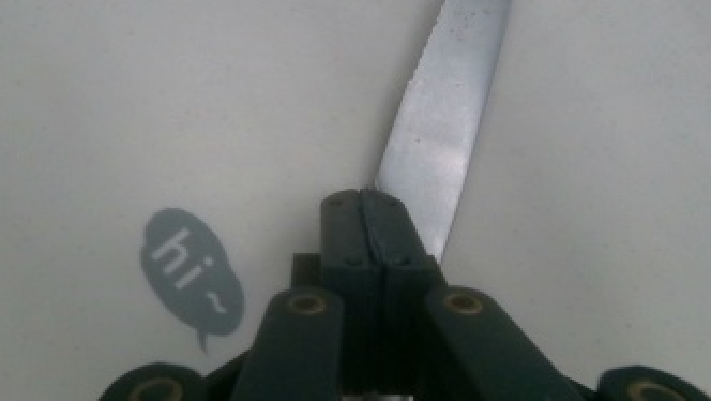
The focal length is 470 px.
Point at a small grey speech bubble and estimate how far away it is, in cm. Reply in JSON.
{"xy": [191, 273], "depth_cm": 11.1}
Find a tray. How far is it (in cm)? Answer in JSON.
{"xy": [24, 99], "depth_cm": 11.2}
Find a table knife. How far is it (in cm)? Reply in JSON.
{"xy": [442, 121], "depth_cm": 10.2}
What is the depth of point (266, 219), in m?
0.113
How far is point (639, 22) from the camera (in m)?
0.128
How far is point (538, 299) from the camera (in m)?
0.116
